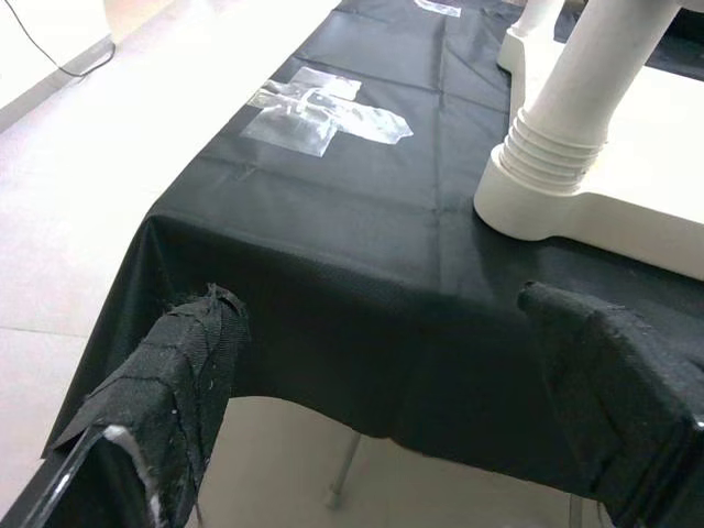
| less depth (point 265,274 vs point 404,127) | point 265,274 |
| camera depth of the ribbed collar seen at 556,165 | 23.4 cm |
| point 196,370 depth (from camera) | 7.2 cm |
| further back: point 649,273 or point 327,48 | point 327,48 |
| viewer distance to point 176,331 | 7.5 cm |
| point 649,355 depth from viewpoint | 6.9 cm |
